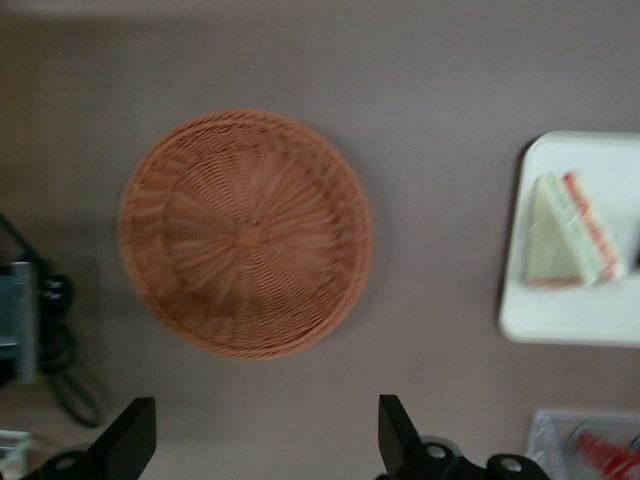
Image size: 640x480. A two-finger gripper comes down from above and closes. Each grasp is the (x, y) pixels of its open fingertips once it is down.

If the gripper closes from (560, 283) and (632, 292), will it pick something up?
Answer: No

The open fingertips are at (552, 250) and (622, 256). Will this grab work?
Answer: Yes

